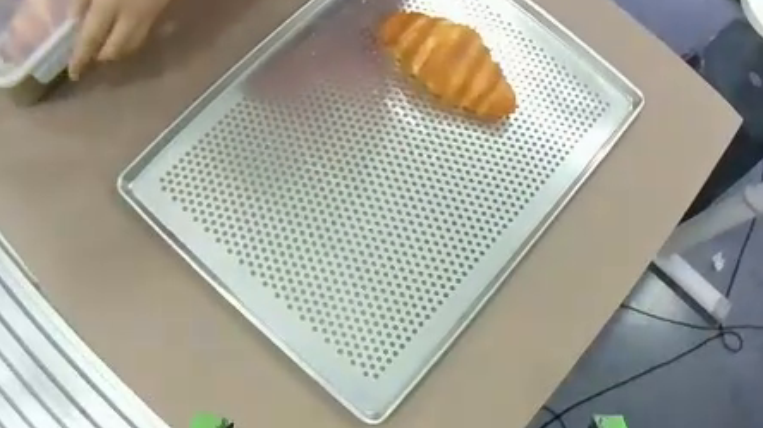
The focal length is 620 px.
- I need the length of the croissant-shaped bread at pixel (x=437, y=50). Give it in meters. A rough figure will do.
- approximately 0.14 m
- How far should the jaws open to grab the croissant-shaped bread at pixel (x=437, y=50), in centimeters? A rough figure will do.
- approximately 7 cm
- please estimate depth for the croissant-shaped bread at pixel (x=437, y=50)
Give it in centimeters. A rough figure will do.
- approximately 52 cm
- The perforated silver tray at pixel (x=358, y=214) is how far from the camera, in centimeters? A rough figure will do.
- approximately 53 cm
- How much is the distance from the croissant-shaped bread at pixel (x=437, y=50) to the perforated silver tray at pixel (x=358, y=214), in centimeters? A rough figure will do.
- approximately 16 cm
